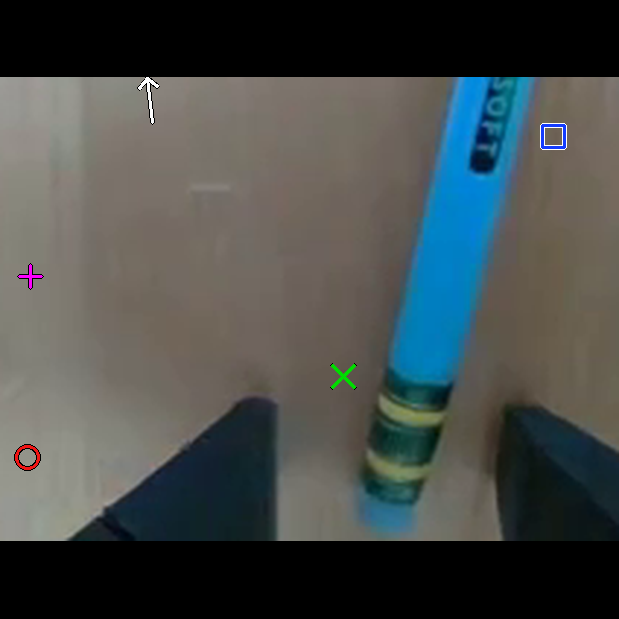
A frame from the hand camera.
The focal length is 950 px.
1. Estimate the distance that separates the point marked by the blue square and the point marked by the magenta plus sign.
0.05 meters
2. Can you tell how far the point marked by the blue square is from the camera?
0.08 meters
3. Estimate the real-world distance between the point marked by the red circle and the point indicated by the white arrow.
0.04 meters
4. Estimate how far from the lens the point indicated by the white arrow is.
0.08 meters
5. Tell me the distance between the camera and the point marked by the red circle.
0.10 meters
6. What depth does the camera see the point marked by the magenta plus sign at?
0.09 meters
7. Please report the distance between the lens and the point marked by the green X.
0.09 meters
